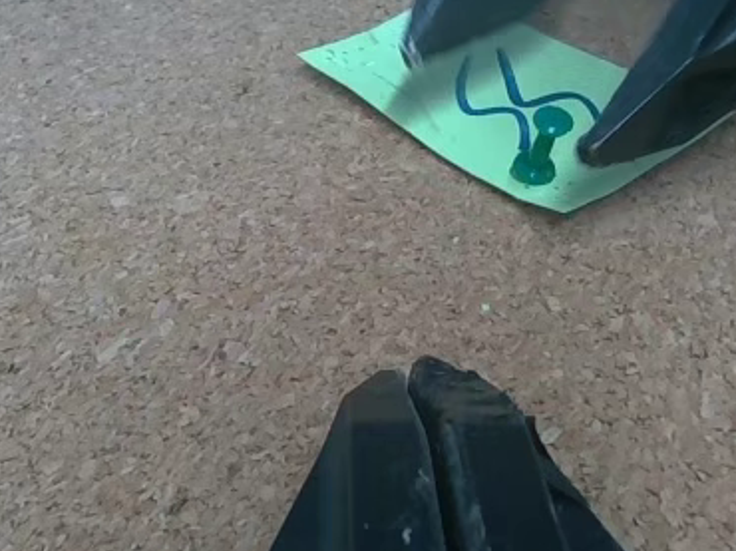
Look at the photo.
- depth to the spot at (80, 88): 168 mm
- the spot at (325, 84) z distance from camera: 167 mm
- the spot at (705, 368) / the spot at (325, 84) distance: 96 mm
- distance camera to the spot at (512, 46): 175 mm
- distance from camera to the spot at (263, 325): 118 mm
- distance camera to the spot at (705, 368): 111 mm
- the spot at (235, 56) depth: 177 mm
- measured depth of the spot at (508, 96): 161 mm
